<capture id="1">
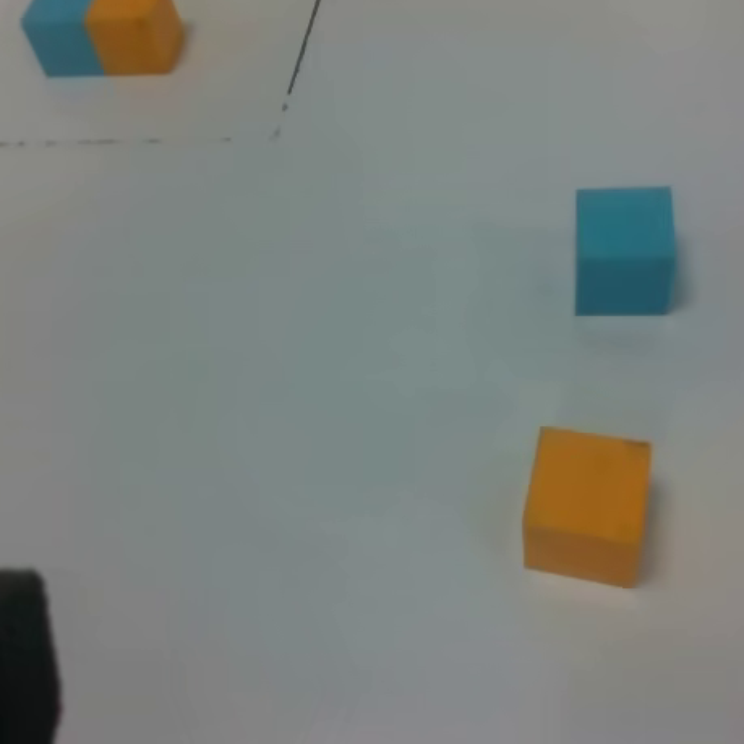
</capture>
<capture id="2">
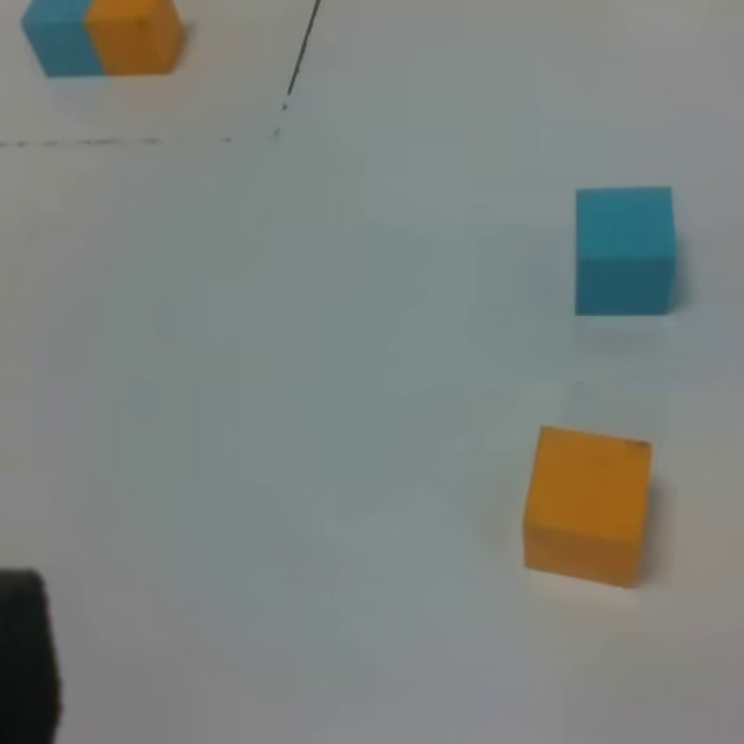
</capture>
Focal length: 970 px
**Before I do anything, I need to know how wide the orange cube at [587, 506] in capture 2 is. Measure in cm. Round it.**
The orange cube at [587, 506] in capture 2: about 4 centimeters.

